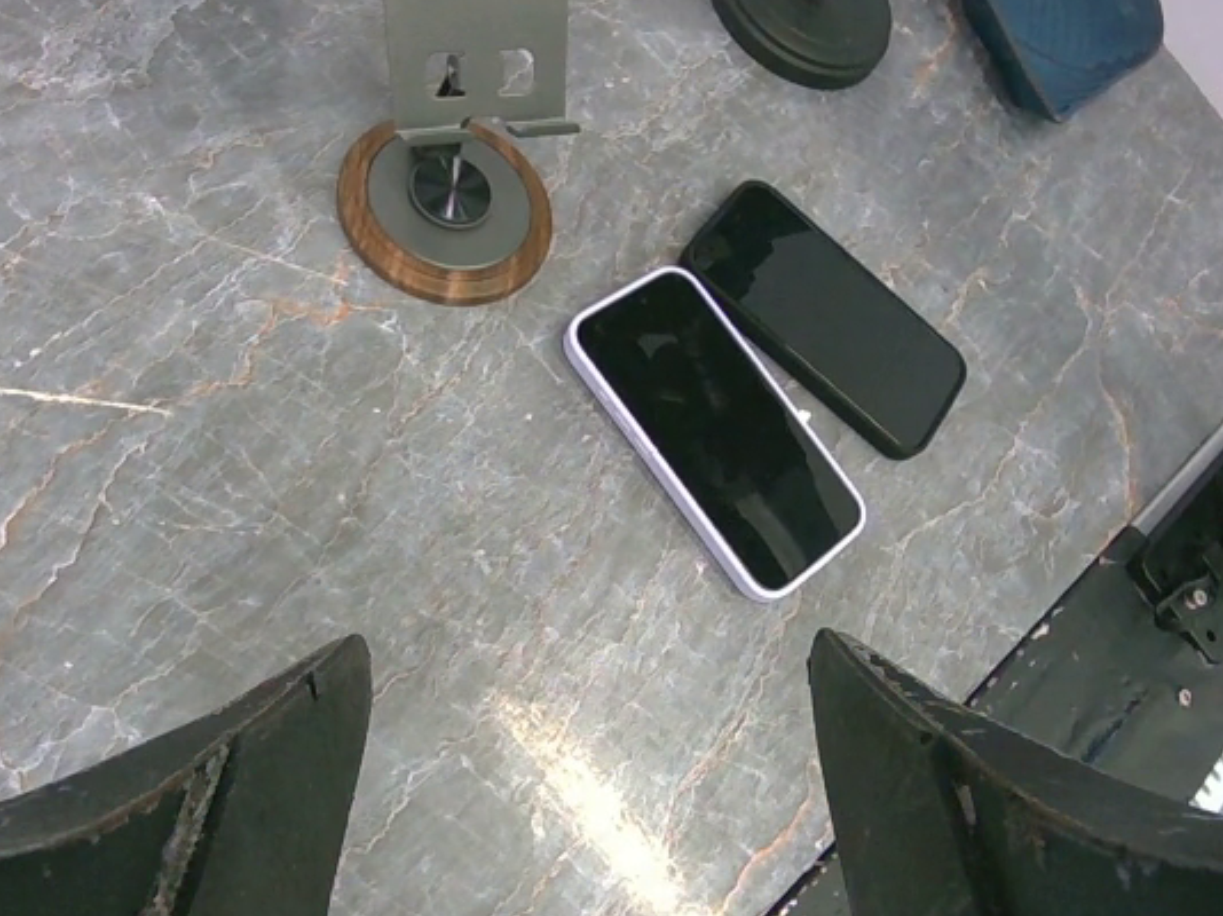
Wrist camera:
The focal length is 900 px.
**How long is it, the black phone at (x=786, y=285)? Answer in mm. Reply in plain English.**
Roughly 150 mm at its longest.

**Depth to the black phone at (x=786, y=285), please. Answer in mm. Reply in plain English.**
432 mm.

**Please tell me the depth of the round stand at (x=823, y=37) as seen from the camera. Answer in mm. Reply in plain English.**
About 487 mm from the camera.

